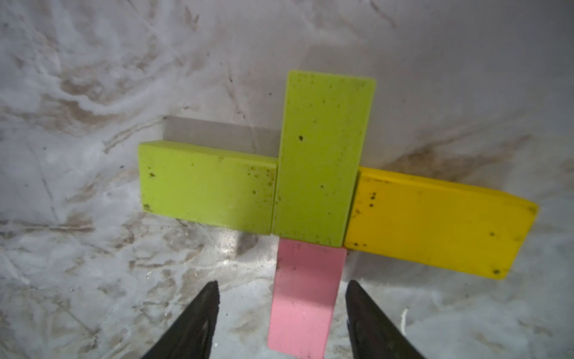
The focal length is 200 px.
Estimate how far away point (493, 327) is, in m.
0.097
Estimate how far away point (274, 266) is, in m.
0.107
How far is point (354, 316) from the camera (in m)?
0.085
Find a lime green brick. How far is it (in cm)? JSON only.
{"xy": [210, 186], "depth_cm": 8.3}
